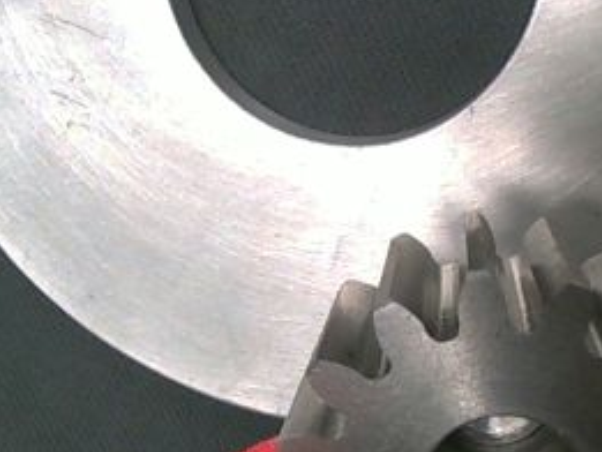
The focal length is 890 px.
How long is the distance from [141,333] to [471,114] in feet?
0.195

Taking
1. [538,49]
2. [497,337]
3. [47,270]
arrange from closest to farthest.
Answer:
1. [497,337]
2. [538,49]
3. [47,270]

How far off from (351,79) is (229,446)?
62mm

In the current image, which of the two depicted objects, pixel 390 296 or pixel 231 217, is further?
pixel 231 217

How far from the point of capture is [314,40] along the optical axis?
4.95 inches

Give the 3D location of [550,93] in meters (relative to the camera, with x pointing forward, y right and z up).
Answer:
(0.115, 0.033, 0.017)

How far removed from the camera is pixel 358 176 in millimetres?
124

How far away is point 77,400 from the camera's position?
14.9 cm

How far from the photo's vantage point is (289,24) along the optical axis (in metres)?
0.126

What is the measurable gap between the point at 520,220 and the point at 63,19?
0.225 ft

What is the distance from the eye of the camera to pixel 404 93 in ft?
0.407

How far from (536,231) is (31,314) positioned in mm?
84

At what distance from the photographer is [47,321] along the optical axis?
0.481 feet

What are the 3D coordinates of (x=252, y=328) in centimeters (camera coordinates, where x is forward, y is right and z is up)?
(13.3, -0.7, -1.5)

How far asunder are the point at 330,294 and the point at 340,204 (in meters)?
0.013

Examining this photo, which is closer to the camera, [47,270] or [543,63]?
[543,63]

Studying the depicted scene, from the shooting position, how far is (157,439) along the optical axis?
0.148m

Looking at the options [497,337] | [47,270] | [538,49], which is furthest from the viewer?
[47,270]

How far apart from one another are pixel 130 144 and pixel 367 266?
0.038m

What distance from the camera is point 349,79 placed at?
4.95 inches

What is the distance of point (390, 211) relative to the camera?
12.4 cm

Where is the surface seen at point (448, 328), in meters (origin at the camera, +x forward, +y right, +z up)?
(0.078, 0.013, -0.009)
